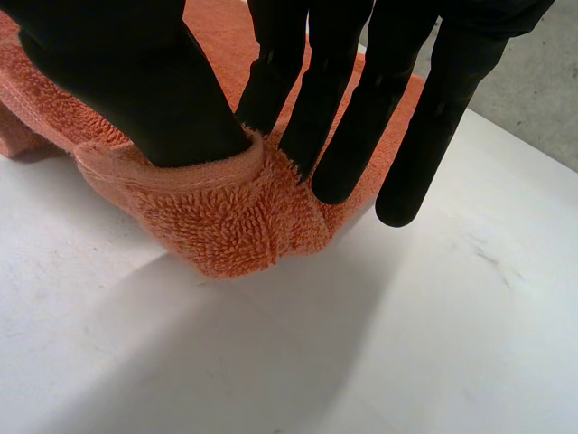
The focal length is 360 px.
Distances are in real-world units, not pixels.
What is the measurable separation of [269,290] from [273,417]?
5.3 centimetres

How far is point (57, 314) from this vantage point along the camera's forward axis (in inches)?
4.78

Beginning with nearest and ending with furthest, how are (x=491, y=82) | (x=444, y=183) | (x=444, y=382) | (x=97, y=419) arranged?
(x=97, y=419) < (x=444, y=382) < (x=444, y=183) < (x=491, y=82)

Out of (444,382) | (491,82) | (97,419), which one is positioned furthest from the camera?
(491,82)

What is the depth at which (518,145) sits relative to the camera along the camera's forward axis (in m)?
0.51

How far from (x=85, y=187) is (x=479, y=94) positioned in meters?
0.58

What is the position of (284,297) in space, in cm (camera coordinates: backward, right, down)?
(-16.1, -0.1, 3.8)

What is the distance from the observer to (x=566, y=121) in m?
0.50

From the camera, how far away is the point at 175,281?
0.15 metres

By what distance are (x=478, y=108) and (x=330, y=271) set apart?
50.7 centimetres

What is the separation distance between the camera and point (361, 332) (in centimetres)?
16.2

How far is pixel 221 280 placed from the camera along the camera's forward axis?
0.512ft

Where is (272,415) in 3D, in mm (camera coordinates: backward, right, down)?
(-122, -5, 70)

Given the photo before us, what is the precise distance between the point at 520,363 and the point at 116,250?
0.20m

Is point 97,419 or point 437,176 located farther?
point 437,176

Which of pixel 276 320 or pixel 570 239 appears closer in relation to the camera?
pixel 276 320

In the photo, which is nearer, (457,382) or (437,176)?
(457,382)

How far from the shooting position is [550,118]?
1.681ft

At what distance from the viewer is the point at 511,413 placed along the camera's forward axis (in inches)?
6.19

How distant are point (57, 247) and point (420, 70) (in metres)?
0.59

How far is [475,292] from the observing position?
0.700 feet

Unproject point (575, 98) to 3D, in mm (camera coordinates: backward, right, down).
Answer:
(-488, 401, -160)

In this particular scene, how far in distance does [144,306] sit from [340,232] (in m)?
0.12
